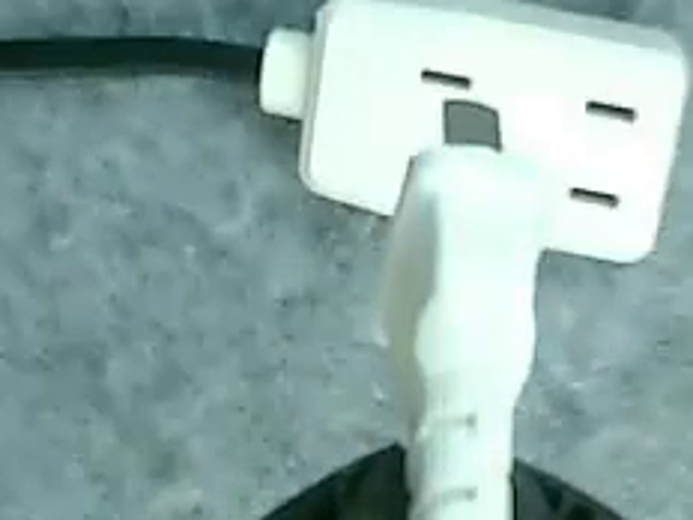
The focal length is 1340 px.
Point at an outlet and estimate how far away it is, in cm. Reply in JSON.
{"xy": [589, 106], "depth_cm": 17.7}
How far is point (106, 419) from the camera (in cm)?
21.1
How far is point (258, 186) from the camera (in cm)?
19.8
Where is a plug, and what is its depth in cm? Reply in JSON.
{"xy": [461, 273], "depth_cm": 11.5}
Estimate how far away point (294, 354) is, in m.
0.207
